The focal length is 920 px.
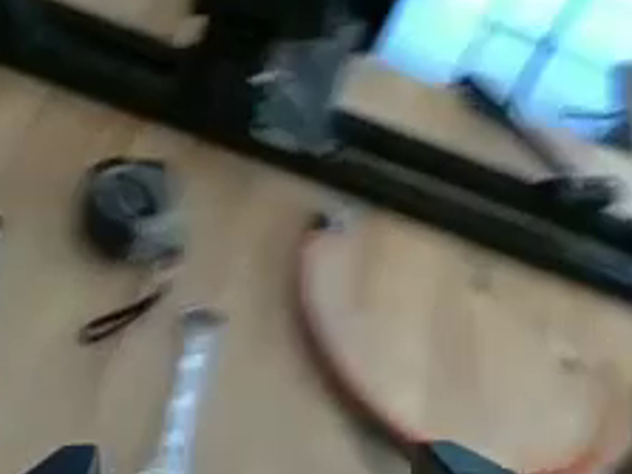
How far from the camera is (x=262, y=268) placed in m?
0.572

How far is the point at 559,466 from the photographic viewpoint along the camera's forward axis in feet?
1.788

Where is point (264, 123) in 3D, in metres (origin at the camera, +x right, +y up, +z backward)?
(-0.037, 0.077, -0.642)

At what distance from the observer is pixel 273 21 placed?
0.579 metres

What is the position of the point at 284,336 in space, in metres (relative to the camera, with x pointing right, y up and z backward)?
(-0.020, -0.059, -0.538)

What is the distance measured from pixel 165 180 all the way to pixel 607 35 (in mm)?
2656

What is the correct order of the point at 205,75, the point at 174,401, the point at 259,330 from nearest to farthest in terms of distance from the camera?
1. the point at 174,401
2. the point at 259,330
3. the point at 205,75

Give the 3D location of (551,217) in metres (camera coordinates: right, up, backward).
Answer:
(0.166, 0.012, -0.698)

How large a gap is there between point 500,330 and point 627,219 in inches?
6.46

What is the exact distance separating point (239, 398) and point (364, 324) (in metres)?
0.109

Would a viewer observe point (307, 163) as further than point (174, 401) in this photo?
Yes

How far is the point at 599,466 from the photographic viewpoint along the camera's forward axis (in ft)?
1.818

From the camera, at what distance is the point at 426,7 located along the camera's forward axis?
2.741m

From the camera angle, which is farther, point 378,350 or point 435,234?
point 435,234

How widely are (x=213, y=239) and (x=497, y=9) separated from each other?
2.434 m

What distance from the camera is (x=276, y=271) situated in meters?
0.575

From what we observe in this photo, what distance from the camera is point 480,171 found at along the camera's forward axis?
27.55 inches

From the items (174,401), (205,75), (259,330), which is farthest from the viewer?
(205,75)

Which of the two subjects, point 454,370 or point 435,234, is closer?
point 454,370

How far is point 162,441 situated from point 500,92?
0.465m

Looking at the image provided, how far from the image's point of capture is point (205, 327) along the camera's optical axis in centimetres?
51.7

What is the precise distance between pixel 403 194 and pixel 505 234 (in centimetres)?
7.7

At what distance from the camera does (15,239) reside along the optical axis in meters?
0.514
